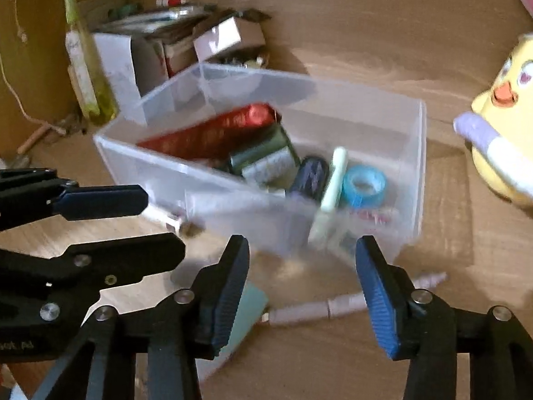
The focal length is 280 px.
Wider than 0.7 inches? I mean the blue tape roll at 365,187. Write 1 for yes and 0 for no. 1
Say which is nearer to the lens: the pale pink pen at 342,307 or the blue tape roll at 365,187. The pale pink pen.
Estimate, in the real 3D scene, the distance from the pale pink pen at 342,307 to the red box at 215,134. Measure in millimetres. 169 millimetres.
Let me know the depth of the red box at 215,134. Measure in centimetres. 23.0 centimetres.
